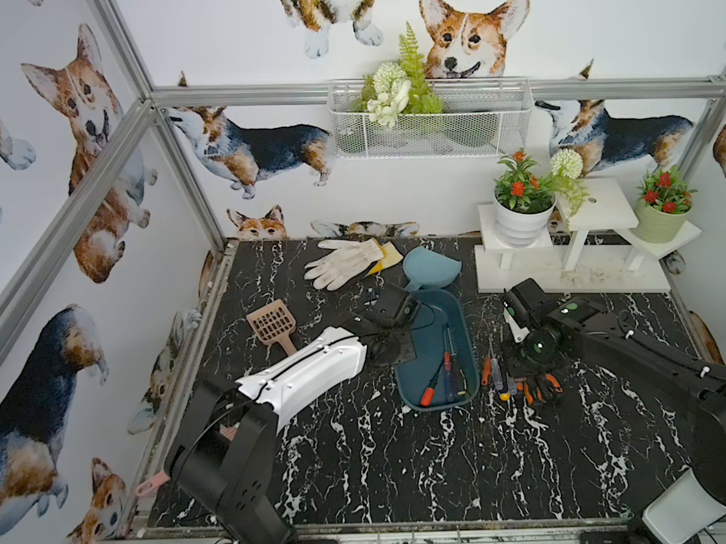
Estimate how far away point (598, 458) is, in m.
0.87
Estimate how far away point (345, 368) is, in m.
0.59
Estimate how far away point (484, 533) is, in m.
0.79
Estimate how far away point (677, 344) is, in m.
1.02
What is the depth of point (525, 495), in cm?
82.4
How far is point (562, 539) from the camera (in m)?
0.79
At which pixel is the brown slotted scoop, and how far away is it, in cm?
(274, 322), 106.8 cm
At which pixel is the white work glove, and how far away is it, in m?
(346, 260), 1.166 m
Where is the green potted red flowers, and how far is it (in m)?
(666, 199), 0.934 m
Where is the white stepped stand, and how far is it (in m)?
(592, 243), 1.235 m
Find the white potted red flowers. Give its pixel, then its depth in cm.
(523, 200), 89.1 cm
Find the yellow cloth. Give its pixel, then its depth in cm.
(390, 256), 119.4 cm
